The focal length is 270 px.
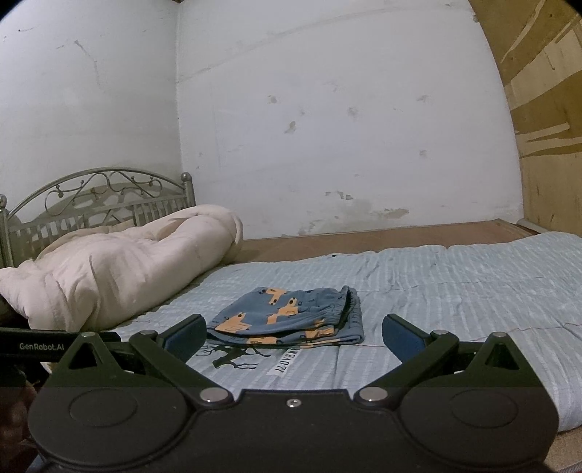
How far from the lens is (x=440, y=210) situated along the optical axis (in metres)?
1.381

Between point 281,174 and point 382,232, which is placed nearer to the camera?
point 382,232

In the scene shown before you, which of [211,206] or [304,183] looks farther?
[304,183]

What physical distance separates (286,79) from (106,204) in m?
1.393

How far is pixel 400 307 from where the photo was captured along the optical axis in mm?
419

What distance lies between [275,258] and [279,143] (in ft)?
2.779

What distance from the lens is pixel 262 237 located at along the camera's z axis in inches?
74.08

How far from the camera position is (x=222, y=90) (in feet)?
5.637

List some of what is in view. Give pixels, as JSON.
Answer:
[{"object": "bare wooden bed board", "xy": [364, 238]}]

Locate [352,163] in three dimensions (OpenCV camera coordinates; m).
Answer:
(0.338, -0.519, 1.519)

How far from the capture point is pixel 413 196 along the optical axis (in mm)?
1427

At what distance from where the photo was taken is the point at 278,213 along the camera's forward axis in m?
1.786

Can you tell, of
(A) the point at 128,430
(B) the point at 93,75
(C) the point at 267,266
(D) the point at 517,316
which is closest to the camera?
(A) the point at 128,430

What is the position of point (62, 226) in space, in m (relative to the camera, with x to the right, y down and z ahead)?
(-1.259, -0.133, 1.066)

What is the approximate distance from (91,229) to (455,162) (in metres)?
2.116

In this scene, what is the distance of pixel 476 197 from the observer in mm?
1272

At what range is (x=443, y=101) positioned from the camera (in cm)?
120.8

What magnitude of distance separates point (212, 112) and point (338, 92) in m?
0.962
